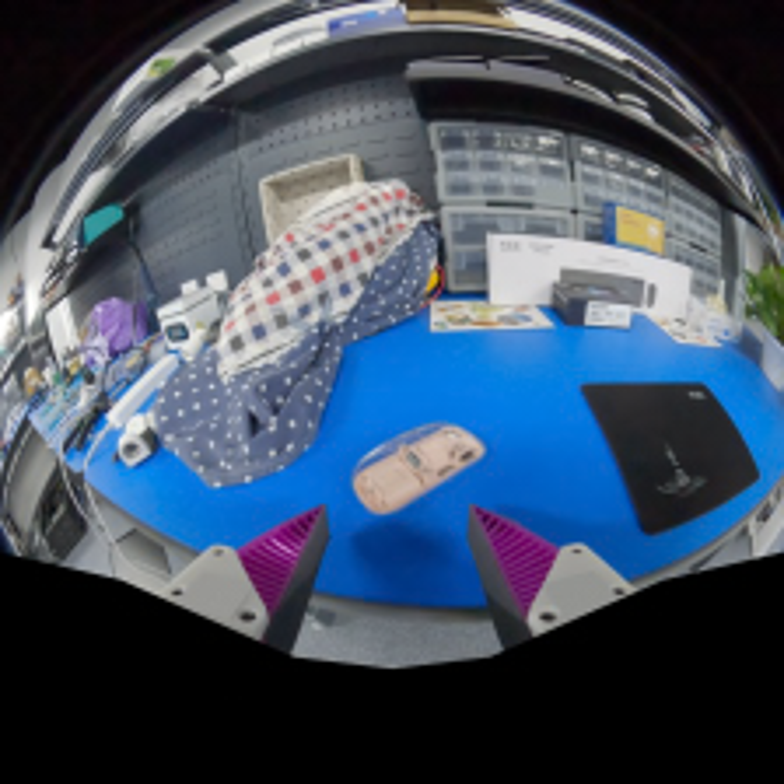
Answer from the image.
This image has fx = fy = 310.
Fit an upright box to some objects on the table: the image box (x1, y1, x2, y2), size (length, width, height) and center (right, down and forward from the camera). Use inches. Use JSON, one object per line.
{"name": "beige computer mouse", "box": [354, 427, 486, 514], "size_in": [4.3, 1.6, 0.7], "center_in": [1.0, 2.4, 9.6]}

